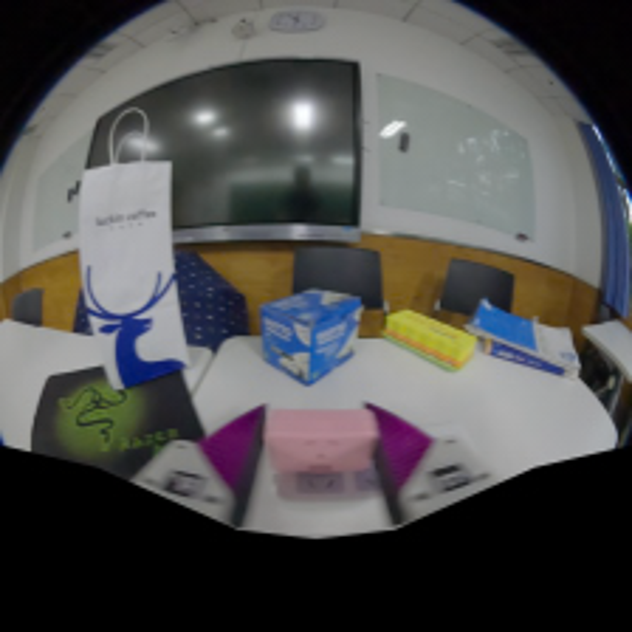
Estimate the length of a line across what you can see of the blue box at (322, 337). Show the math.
Physical span ~ 13.1 cm
Endpoints: (263, 337), (356, 337)
Span in the image = 356 - 263 = 93 px
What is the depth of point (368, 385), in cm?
31.1
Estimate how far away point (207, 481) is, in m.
0.073
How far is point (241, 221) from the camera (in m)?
1.152
